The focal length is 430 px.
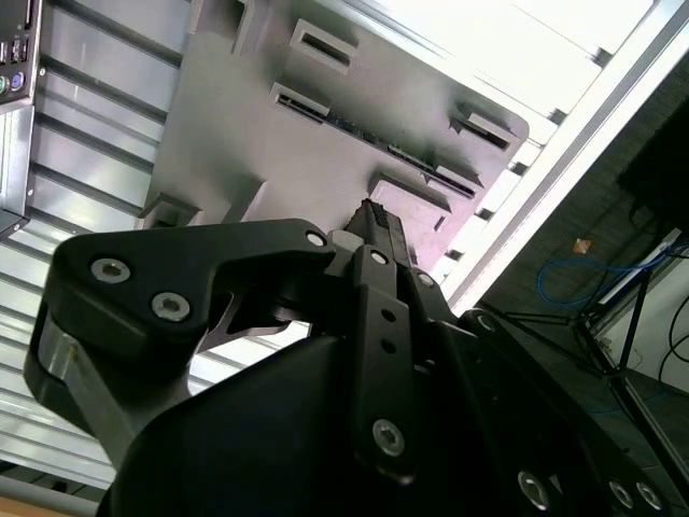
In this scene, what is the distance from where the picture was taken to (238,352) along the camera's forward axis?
0.40m

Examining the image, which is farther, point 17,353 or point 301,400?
point 17,353

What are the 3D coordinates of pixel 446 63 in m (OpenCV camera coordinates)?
(0.063, -0.118, 0.260)

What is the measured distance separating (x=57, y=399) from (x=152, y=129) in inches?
9.82

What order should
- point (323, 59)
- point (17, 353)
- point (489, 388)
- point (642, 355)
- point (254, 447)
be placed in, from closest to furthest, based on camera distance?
point (254, 447) → point (489, 388) → point (323, 59) → point (17, 353) → point (642, 355)

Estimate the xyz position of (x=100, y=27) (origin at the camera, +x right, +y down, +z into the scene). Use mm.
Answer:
(-151, -141, 262)

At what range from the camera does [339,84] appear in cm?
26.4

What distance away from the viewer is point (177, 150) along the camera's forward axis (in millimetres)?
293

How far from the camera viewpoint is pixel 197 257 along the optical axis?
0.09m

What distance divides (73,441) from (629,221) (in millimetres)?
1354

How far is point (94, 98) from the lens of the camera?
28.3 centimetres

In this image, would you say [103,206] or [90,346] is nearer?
[90,346]

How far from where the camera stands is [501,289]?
1.33 metres

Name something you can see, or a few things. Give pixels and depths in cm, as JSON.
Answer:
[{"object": "ram", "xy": [366, 136], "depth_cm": 27.0}]

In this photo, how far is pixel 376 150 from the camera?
285mm

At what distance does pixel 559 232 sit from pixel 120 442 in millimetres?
1330

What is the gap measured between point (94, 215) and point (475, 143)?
288 mm

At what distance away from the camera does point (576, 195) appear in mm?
1157
